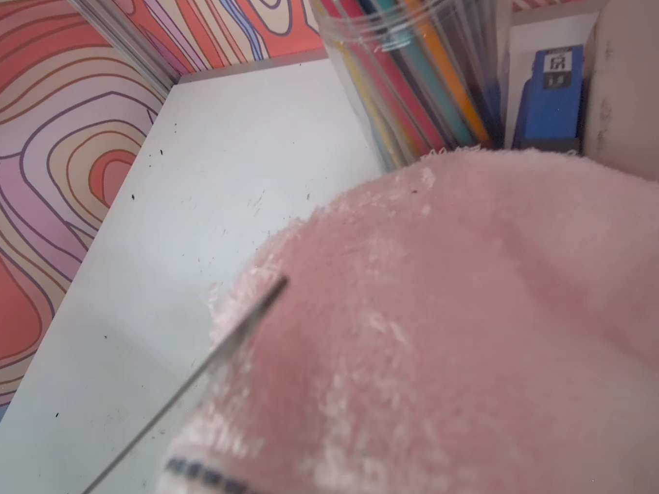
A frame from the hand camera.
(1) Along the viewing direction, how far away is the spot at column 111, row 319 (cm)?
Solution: The depth is 35.9 centimetres.
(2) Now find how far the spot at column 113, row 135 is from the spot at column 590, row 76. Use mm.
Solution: Around 599 millimetres, point to point.
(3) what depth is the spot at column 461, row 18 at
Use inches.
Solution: Approximately 5.6 inches.
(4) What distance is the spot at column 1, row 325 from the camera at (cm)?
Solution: Looks like 41.3 centimetres.
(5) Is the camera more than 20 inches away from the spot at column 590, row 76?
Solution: No.
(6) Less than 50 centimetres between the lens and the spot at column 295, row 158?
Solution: Yes.
